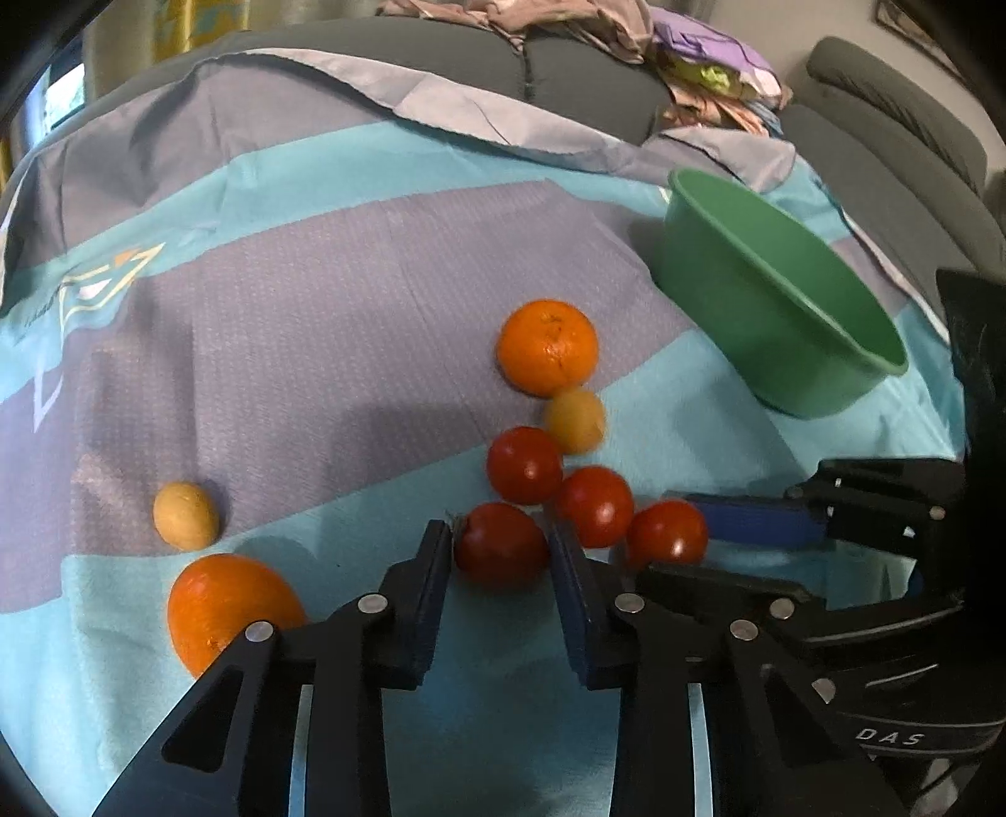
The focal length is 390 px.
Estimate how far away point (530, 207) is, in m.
0.224
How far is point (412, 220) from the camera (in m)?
0.198
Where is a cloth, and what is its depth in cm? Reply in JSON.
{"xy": [277, 327], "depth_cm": 16.2}
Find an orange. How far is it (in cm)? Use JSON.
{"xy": [546, 347], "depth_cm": 14.6}
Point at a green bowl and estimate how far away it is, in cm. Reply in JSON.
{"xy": [805, 333], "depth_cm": 13.5}
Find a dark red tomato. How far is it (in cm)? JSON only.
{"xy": [595, 498], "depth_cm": 12.2}
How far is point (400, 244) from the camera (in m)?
0.193
